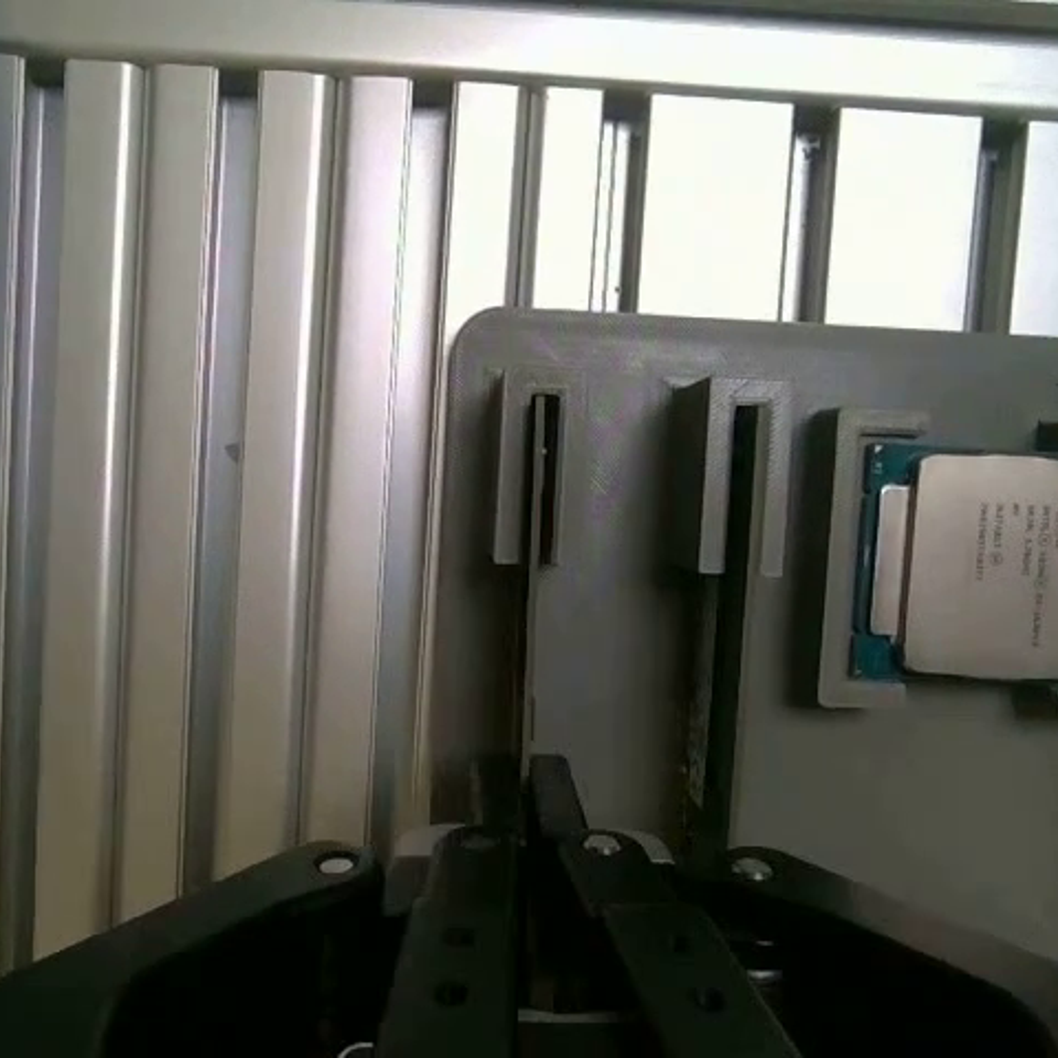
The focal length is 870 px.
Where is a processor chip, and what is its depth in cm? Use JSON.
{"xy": [1008, 538], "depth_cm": 16.2}
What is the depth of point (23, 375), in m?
0.18
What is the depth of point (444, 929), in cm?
8.8
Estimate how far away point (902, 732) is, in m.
0.18
